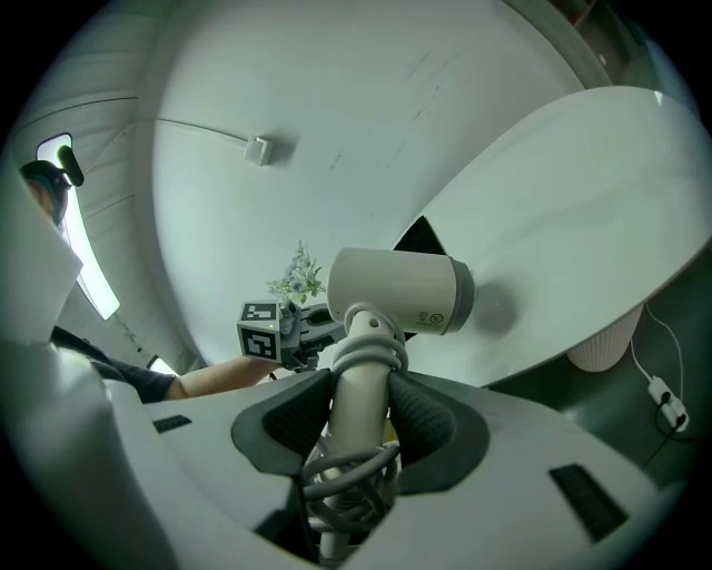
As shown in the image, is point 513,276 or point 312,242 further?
point 312,242

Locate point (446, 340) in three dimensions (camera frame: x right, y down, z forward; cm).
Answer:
(11.4, 7.0, 19.4)

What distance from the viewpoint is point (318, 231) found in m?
0.641

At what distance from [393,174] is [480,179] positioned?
29.3 cm

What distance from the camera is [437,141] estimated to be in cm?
40.3

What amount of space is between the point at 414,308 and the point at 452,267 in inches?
1.80

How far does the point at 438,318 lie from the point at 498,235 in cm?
17.1

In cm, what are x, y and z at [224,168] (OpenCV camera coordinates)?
(-56.8, -49.8, 52.2)

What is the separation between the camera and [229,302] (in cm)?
101.4

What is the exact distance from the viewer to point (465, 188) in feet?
1.050

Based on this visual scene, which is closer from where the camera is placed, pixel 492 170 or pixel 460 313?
pixel 460 313

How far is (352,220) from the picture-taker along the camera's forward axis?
1.973 ft

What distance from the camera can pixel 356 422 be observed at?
78 mm

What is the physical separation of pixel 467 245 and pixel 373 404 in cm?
26.9

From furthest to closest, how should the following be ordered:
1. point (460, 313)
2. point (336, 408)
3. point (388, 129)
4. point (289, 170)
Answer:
point (289, 170), point (388, 129), point (460, 313), point (336, 408)

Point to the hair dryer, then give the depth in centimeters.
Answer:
(395, 292), 12.7 centimeters

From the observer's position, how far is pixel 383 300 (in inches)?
5.10

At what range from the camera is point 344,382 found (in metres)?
0.094
